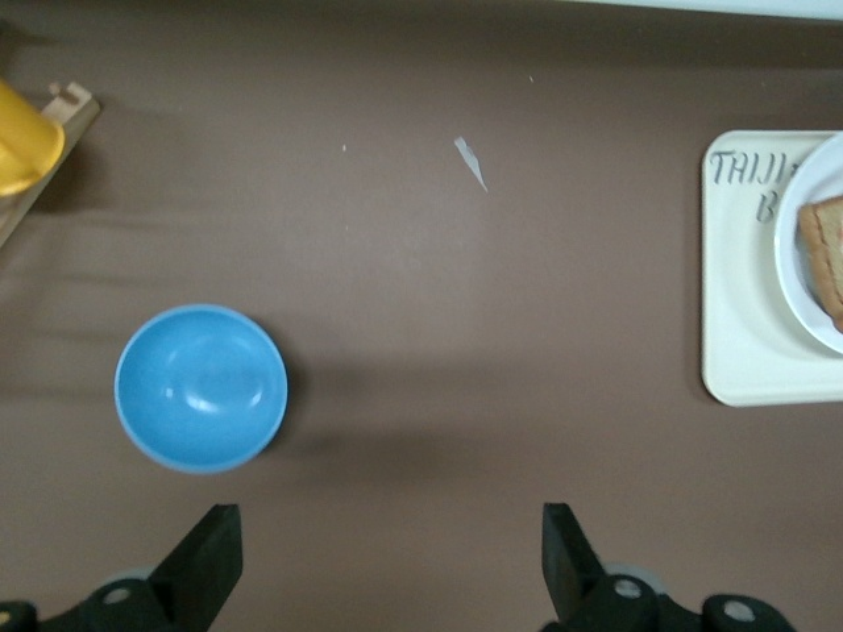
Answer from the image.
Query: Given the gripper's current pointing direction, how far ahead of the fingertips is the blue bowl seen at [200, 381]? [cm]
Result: 28.0
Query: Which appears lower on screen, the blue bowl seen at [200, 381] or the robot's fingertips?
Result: the robot's fingertips
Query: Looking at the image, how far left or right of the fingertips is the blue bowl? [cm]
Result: 18.7 to the left
